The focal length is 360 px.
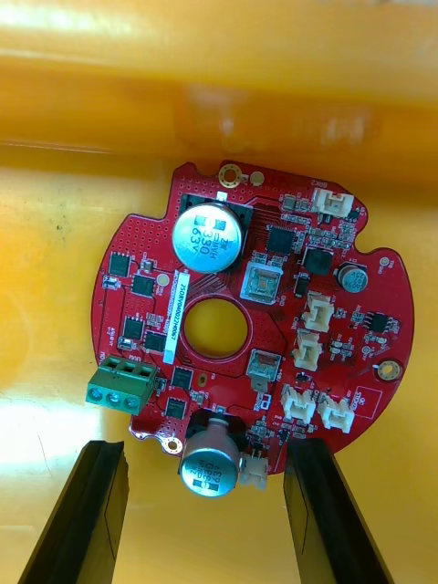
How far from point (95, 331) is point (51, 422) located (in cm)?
3.8

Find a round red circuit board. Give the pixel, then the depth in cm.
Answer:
[245, 320], 10.2 cm

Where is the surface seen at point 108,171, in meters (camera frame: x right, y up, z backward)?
(-0.028, 0.030, -0.096)

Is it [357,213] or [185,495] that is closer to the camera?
[357,213]

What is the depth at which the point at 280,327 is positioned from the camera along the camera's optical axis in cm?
10.0

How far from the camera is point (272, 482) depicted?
128 mm

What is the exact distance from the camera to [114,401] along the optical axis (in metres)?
0.097

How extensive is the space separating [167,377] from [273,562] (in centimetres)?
9.6

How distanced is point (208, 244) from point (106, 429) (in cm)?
7.8

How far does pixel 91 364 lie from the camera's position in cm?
11.2

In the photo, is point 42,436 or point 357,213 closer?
point 357,213

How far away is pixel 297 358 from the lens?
0.094 m

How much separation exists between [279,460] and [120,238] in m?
0.083

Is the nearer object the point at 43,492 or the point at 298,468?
the point at 298,468

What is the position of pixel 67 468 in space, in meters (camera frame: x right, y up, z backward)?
(-0.050, -0.064, -0.124)

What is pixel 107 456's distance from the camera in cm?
9.2

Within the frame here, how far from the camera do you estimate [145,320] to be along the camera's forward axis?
4.09 inches

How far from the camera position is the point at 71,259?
0.103 metres
